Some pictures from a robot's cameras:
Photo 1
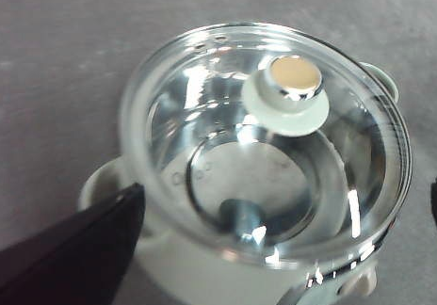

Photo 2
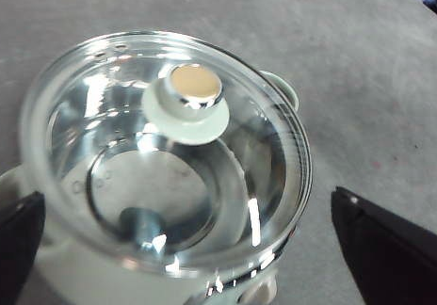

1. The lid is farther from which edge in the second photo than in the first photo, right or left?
right
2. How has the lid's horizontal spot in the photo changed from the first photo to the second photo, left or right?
left
